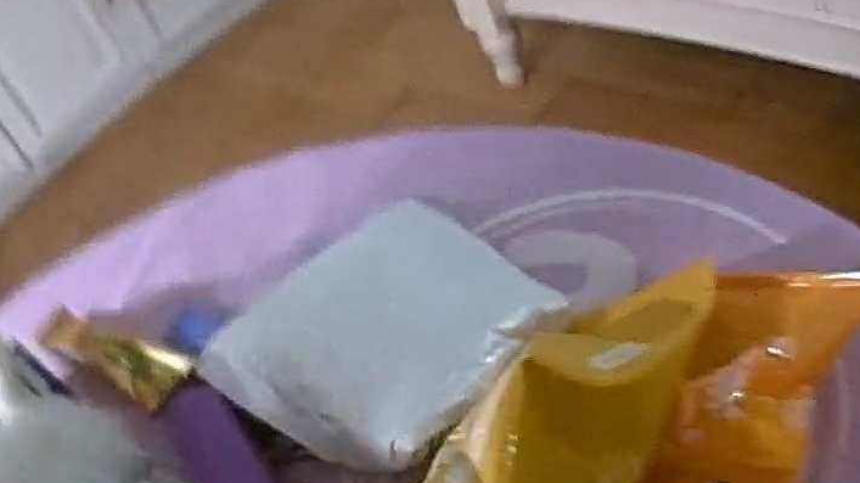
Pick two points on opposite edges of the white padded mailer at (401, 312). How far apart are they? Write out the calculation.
Real size ≈ 9.7 cm
Opposite edges: (279, 431), (480, 237)
Size in the image = √((480 - 279)² + (431 - 237)²) = 279 px
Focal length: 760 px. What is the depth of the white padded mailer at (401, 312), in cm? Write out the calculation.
Distance from the camera = focal length · real size / size in the image = 760 · 9.7 / 279 = 26.4 cm
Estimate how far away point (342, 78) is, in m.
1.62
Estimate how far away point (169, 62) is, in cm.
200.3
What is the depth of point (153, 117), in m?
1.86
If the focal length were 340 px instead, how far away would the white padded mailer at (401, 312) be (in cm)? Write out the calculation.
Distance from the camera = focal length · real size / size in the image = 340 · 9.7 / 279 = 11.8 cm
